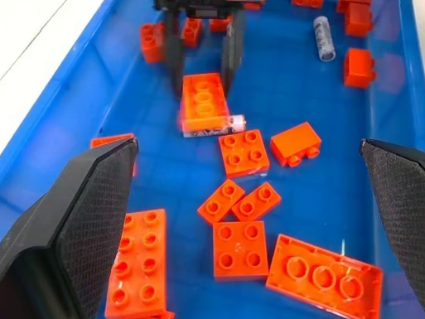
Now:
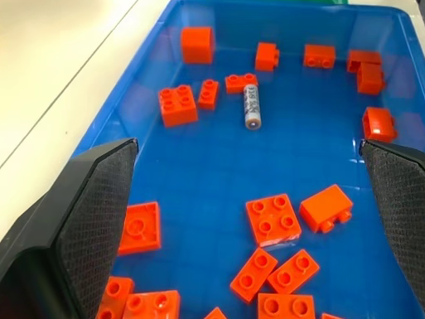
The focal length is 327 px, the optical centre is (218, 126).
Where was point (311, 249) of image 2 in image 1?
[277, 181]
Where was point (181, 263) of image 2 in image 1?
[154, 189]
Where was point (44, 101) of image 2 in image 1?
[26, 35]
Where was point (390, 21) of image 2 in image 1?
out of view
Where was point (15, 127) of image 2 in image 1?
out of view
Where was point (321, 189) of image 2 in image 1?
[293, 126]
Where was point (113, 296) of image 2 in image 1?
hidden
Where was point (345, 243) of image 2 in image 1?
[310, 176]
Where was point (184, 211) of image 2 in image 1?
[160, 143]
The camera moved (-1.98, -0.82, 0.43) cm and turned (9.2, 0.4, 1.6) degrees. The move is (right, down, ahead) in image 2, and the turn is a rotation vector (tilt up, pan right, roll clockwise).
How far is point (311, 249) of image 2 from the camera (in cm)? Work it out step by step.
In image 1: (277, 181)
Lens distortion: small
With the camera's turn undone = (277, 181) rotated by (-9.2, -0.4, -1.6) degrees = (279, 235)
Shift in x = 279 - 311 = -32 px
Pixels from centre = 279 - 218 = 61 px
Depth = (focal length * move right - pixels from centre * move ahead) / shift = (327 * (-1.98) - 61 * 0.43) / (-32) = (-647.46 - 26.23) / (-32) = -673.69 / (-32) = 21.1 cm
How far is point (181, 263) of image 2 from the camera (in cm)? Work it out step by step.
In image 1: (154, 189)
Lens distortion: small
With the camera's turn undone = (154, 189) rotated by (-9.2, -0.4, -1.6) degrees = (151, 248)
Shift in x = 151 - 181 = -30 px
Pixels from centre = 151 - 218 = -67 px
Depth = (focal length * move right - pixels from centre * move ahead) / shift = (327 * (-1.98) - (-67) * 0.43) / (-30) = (-647.46 - (-28.81)) / (-30) = -618.65 / (-30) = 20.6 cm
